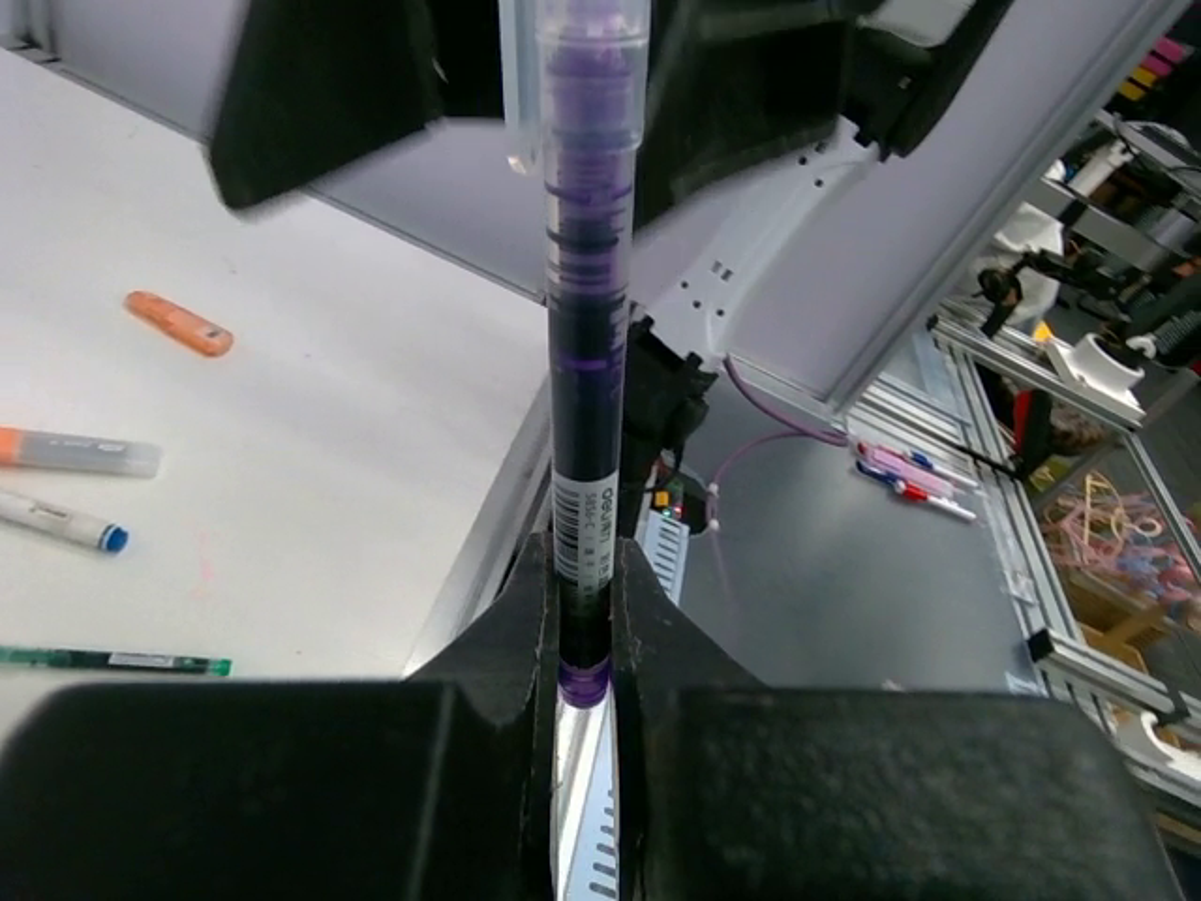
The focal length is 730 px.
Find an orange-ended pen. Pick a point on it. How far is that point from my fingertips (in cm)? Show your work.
Where the fingertips would meet: pixel (594, 552), depth ≈ 14.9 cm
Orange-ended pen: pixel (169, 318), depth ≈ 56.6 cm
Forward = object depth - fingertip depth = 56.6 - 14.9 = 41.7 cm
Right of the fingertips ≈ -33.7 cm
Down from the fingertips ≈ -12.8 cm
Straight-line distance = √(forward² + right² + down²) = √(41.7² + (-33.7)² + (-12.8)²) = 55.1 cm
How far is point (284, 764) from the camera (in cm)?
3.2
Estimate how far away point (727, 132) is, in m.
0.13
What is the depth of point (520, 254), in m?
0.88
